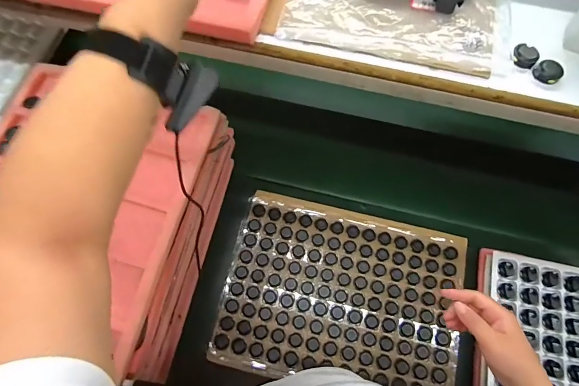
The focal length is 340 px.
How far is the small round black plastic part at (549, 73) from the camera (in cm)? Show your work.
Edges: (531, 71), (564, 71)
Real size ≈ 3.9 cm
Size in the image = 564 - 531 = 33 px
Depth = focal length * real size / size in the image = 340 * 3.9 / 33 = 40.2 cm
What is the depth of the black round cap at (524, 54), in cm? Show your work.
Edges: (513, 55), (539, 55)
Real size ≈ 3.2 cm
Size in the image = 539 - 513 = 26 px
Depth = focal length * real size / size in the image = 340 * 3.2 / 26 = 41.8 cm
